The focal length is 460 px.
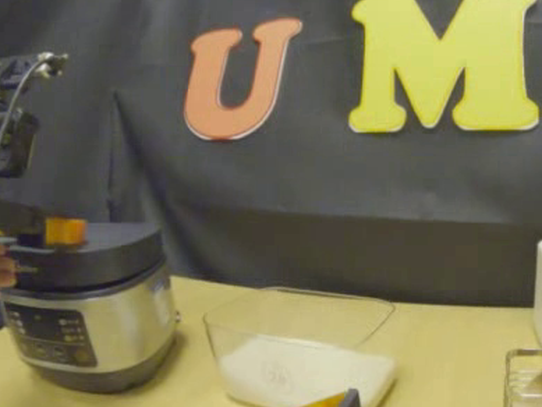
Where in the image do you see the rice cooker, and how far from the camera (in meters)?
(89, 315), 0.514 meters

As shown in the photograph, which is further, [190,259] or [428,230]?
[190,259]

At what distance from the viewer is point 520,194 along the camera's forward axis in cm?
67.5

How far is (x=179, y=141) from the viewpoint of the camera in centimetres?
114.8

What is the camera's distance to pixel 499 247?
28.13 inches

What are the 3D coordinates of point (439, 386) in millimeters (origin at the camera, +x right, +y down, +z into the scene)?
(189, 254, 489)

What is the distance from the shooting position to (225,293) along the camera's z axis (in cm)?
101.0

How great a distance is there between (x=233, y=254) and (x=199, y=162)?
257 millimetres

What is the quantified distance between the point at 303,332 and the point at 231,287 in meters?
0.37

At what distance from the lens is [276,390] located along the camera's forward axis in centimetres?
48.1

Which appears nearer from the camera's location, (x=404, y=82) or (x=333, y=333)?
(x=333, y=333)

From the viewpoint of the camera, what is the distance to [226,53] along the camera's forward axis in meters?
1.07

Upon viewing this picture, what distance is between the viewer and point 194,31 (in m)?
1.16

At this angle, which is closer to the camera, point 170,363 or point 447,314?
point 170,363

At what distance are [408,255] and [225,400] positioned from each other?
472 millimetres

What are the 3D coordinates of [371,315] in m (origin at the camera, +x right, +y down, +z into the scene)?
(0.170, 0.223, 0.776)

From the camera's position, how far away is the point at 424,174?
783 mm

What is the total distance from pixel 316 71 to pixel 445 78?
0.28m
